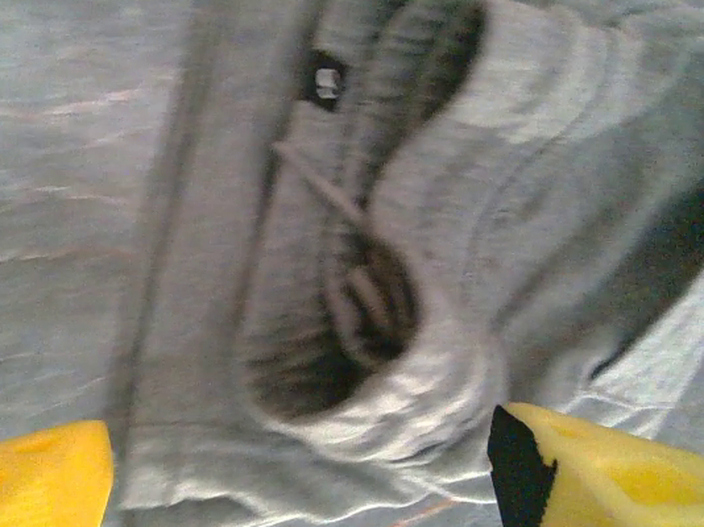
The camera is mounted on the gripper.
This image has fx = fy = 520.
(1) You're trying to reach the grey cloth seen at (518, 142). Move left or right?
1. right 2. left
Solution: 1
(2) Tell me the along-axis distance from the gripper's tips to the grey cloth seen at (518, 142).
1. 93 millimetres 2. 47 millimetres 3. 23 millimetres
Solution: 1
